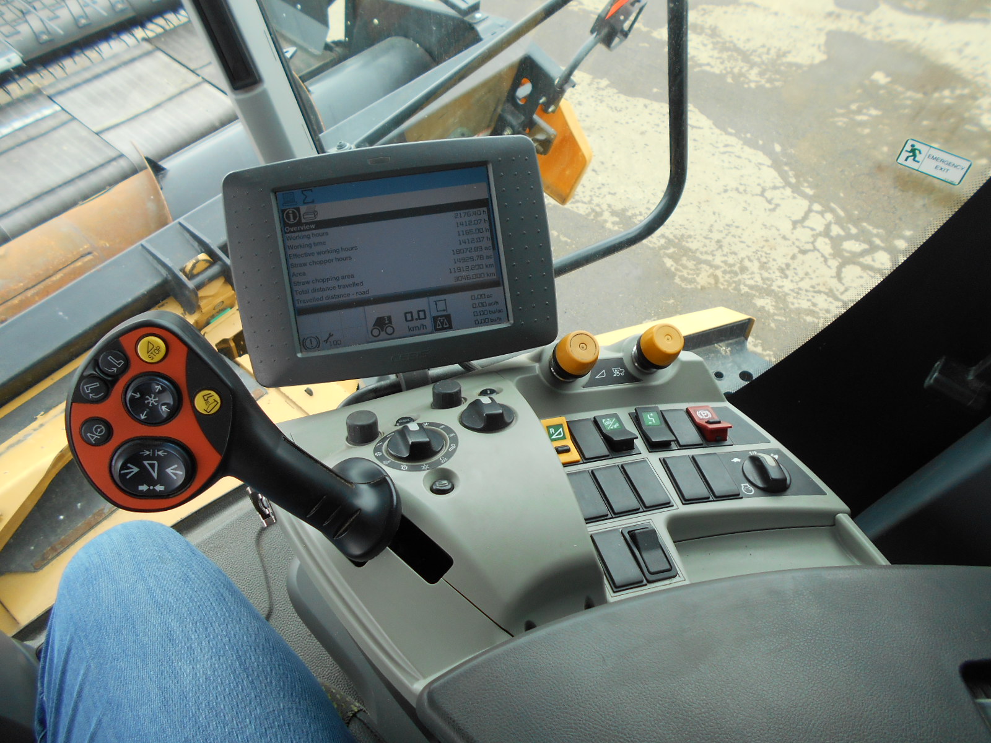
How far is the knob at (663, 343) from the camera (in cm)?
60.8
